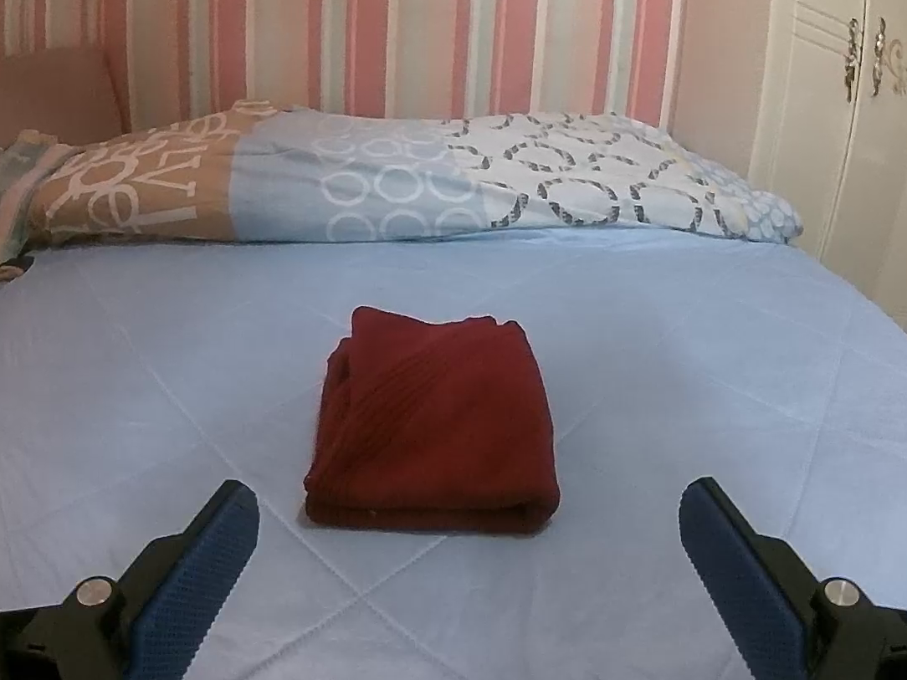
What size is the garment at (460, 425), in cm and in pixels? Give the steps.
Physical size ≈ 21.7 cm
Endpoints: (319, 414), (552, 433)
Apparent size = √((552 − 319)² + (433 − 414)²) = 234 px
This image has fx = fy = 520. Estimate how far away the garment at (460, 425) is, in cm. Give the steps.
Distance = focal length × physical size ÷ apparent size = 520 × 21.7 ÷ 234 = 48.2 cm
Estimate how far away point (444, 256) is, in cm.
91.5
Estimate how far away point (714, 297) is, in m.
0.811
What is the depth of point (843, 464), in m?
0.466
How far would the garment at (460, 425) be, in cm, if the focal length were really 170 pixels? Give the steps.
Distance = focal length × physical size ÷ apparent size = 170 × 21.7 ÷ 234 = 15.8 cm
